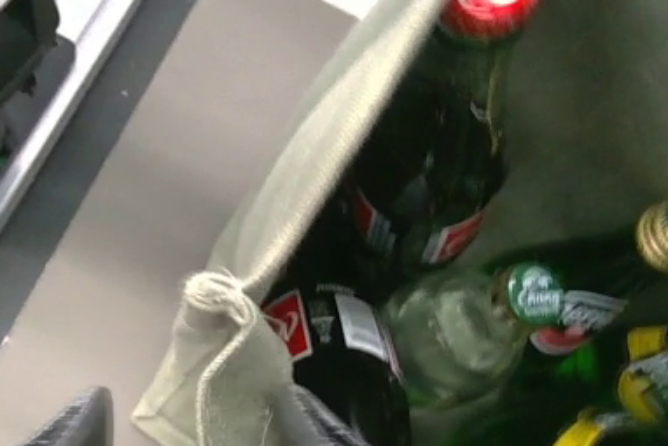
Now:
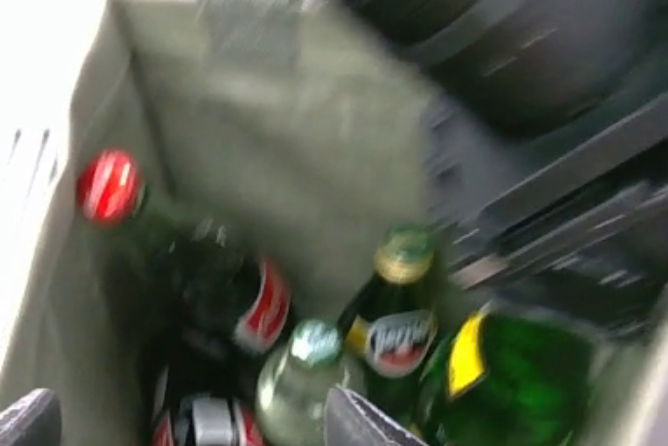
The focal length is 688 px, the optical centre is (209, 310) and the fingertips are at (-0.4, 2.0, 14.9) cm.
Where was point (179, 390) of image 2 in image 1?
[312, 271]
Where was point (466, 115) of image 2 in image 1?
out of view
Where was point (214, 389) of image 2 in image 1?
[355, 282]
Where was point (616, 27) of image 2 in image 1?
out of view
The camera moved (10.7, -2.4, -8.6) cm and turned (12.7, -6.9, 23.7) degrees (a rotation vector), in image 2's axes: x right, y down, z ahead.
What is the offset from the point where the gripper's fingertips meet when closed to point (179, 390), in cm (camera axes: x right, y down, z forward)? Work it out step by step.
In image 1: (312, 271)
Lens distortion: small
Corrected for the turn = (312, 271) rotated by (-12.7, 6.9, -23.7) degrees = (404, 364)
Shift in x = 404 - 179 = 225 px
Pixels from centre = 404 - 209 = 195 px
Depth = (focal length * move right - pixels from centre * move ahead) / shift = (688 * 10.7 - 195 * (-8.6)) / 225 = (7361.6 - (-1677)) / 225 = 9038.6 / 225 = 40.2 cm
Right of the camera = (x - centre x) * depth / focal length = (179 - 209) * 40.2 / 688 = -1.8 cm
Down from the camera = (y - centre y) * depth / focal length = (390 - 310) * 40.2 / 688 = 4.7 cm
From the fingertips = (right, down, depth) - fingertips = (-1.8, 4.7, 40.2) - (-0.4, 2.0, 14.9) = (-1.4, 2.7, 25.3) cm
Is that point where the fingertips would close? no
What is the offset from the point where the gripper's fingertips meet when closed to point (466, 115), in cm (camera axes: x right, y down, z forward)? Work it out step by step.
In image 1: out of view, so can't triangulate
Estimated depth ≈ 16.1 cm
Right of the camera = (x - centre x) * depth / focal length = (466 - 209) * 16.1 / 688 = 6.0 cm
Down from the camera = (y - centre y) * depth / focal length = (115 - 310) * 16.1 / 688 = -4.6 cm
From the fingertips = (right, down, depth) - fingertips = (6.0, -4.6, 16.1) - (-0.4, 2.0, 14.9) = (6.4, -6.6, 1.2) cm
Is that point where the fingertips would close? no
